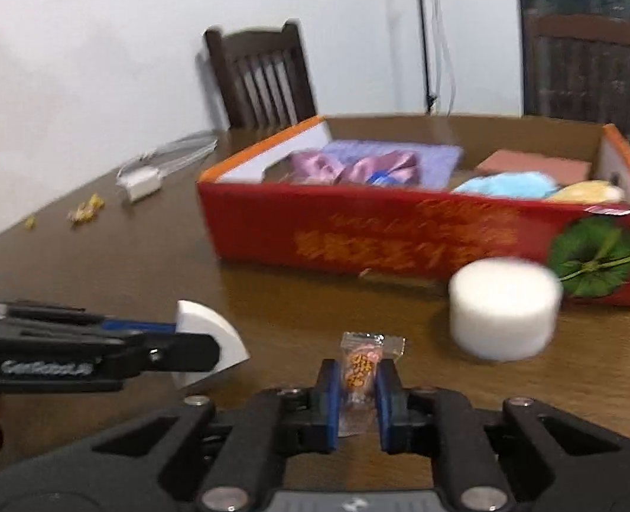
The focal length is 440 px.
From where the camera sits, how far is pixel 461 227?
0.245 meters

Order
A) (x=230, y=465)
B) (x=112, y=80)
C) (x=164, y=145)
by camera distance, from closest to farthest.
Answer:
(x=230, y=465) → (x=112, y=80) → (x=164, y=145)

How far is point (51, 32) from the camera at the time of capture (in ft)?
1.976

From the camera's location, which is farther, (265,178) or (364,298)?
(265,178)

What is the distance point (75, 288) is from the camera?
363 mm

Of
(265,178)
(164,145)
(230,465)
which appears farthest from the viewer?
(164,145)

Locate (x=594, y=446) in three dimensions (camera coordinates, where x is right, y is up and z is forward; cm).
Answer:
(4.9, -3.4, 6.1)

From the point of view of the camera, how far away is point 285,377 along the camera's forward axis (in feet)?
0.750

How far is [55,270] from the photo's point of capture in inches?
16.20

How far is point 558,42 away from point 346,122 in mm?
939

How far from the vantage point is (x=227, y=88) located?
93.3 centimetres

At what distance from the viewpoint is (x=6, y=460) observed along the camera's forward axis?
189mm

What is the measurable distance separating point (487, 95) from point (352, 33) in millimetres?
674

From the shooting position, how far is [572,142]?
375 millimetres

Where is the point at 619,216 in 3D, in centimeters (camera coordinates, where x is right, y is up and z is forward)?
(16.5, 2.3, 19.7)

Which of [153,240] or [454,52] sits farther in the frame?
[454,52]

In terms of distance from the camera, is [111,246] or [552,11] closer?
[111,246]

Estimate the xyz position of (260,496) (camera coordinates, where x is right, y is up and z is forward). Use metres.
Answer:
(-0.009, -0.035, 0.058)

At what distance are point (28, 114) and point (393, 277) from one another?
2.229 ft

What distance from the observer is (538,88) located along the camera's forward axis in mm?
1120

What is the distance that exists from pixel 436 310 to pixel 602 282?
0.105 metres

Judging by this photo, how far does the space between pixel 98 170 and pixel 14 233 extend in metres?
0.240

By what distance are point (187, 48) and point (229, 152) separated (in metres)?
0.387
